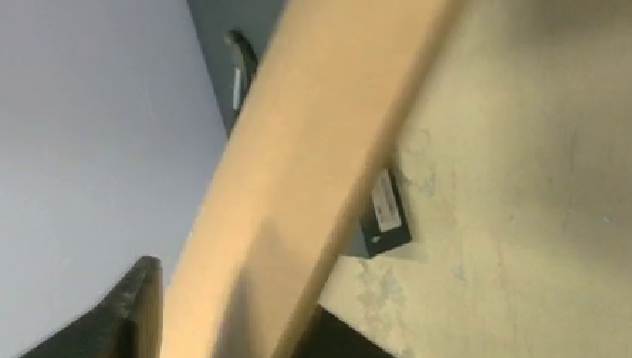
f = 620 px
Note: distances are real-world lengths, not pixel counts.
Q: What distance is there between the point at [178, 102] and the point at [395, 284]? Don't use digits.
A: Fourteen inches
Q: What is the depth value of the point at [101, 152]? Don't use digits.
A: Twenty-nine inches
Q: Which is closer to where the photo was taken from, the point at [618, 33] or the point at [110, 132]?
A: The point at [618, 33]
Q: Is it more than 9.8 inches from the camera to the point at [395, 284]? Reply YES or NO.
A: YES
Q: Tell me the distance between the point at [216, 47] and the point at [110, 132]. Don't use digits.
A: Seven inches
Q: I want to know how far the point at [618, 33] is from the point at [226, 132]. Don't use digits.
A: Twenty-one inches
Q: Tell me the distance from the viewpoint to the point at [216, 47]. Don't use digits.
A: Twenty-eight inches
